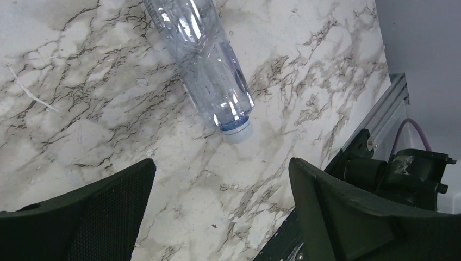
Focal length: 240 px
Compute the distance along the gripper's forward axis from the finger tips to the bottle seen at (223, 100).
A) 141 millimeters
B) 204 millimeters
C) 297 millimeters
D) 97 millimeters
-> D
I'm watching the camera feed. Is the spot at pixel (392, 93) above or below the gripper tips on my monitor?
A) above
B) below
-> A
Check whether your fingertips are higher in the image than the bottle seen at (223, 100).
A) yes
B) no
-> B
